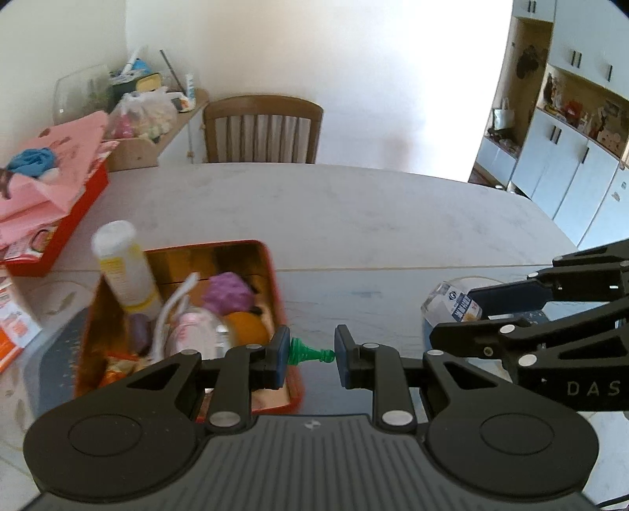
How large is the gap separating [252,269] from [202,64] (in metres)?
1.014

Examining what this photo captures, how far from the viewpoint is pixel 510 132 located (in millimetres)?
2393

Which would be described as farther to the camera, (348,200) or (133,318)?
(348,200)

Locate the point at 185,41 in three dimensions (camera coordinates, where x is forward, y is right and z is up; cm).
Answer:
(80.5, -47.7, 83.5)

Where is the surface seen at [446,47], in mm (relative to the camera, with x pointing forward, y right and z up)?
(904, 571, 908)

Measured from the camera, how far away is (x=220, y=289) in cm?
26.7

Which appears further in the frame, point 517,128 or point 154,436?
point 517,128

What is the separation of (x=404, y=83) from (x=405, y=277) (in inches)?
41.01

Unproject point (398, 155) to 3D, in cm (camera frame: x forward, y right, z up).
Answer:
(126.6, 40.2, 49.4)

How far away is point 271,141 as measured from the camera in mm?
1102

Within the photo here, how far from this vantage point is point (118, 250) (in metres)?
0.210

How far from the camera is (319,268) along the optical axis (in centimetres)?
37.6

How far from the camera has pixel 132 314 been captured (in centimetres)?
26.0

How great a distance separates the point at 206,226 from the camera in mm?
419

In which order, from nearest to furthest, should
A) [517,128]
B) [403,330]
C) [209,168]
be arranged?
[403,330], [209,168], [517,128]

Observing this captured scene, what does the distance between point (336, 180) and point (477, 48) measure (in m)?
1.103

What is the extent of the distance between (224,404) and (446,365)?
0.222 feet

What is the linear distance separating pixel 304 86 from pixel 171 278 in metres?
1.007

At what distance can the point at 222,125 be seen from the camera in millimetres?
1013

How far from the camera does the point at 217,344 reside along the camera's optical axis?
0.202m

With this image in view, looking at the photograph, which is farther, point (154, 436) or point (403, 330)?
point (403, 330)

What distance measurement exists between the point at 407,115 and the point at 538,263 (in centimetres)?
94.9

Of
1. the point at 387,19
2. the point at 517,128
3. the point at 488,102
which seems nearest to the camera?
the point at 387,19
